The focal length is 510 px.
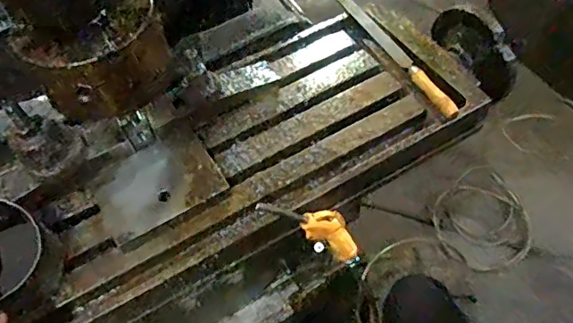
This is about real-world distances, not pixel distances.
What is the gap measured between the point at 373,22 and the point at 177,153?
33.0 centimetres

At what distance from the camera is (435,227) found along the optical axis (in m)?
1.489

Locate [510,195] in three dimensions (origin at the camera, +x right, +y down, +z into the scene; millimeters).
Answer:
(678, 104, 1540)

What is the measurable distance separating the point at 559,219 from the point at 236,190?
1271mm

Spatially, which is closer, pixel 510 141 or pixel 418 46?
pixel 418 46

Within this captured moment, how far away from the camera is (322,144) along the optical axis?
0.593 metres

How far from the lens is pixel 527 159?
157.3 cm

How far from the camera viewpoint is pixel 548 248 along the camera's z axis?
4.803 feet

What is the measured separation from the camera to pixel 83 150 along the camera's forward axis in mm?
552

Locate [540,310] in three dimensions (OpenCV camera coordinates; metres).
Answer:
(0.676, 0.395, 1.352)

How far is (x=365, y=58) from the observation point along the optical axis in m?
0.667

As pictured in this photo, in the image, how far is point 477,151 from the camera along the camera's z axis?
1590 mm

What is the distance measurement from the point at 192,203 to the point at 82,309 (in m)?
0.148

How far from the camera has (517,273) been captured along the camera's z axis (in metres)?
1.417

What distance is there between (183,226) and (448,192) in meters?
1.164

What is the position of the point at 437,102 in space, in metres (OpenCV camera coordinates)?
(0.181, -0.071, 0.608)

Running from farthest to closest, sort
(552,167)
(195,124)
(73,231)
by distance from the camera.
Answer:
1. (552,167)
2. (195,124)
3. (73,231)

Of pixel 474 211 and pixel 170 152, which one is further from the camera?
pixel 474 211

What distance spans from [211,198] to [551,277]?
1.220 metres

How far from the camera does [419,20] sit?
2.177 meters

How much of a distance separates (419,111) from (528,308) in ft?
3.232

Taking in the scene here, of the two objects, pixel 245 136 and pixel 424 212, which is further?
pixel 424 212

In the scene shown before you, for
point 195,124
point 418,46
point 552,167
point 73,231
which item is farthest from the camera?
point 552,167
